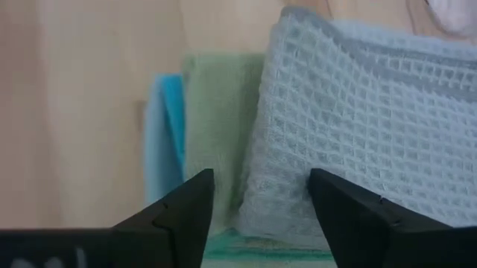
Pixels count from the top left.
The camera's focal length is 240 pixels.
1. from the fingertips, is the bright blue towel near (162, 119) under 4cm away
True or false?
false
